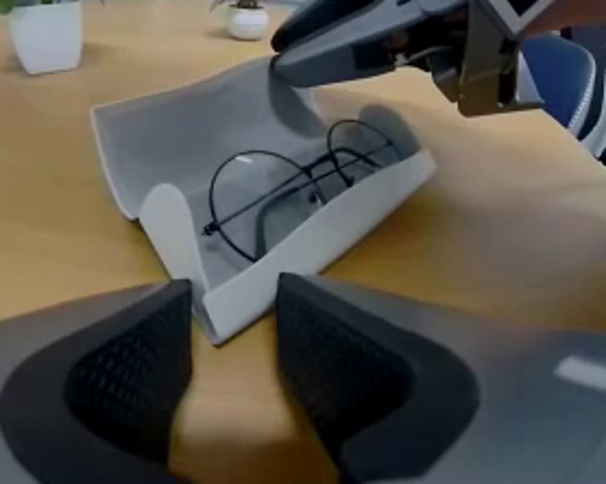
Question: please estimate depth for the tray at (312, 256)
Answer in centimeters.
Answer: 13.3 centimetres.

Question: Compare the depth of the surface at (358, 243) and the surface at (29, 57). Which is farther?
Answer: The surface at (29, 57).

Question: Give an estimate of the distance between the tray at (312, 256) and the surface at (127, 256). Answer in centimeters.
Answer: 7.7 centimetres.

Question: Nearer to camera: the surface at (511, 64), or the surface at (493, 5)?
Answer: The surface at (493, 5).

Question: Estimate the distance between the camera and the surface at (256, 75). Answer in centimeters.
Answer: 18.1 centimetres.

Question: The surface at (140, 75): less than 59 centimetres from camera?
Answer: Yes.

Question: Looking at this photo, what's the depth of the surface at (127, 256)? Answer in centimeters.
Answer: 13.0 centimetres.

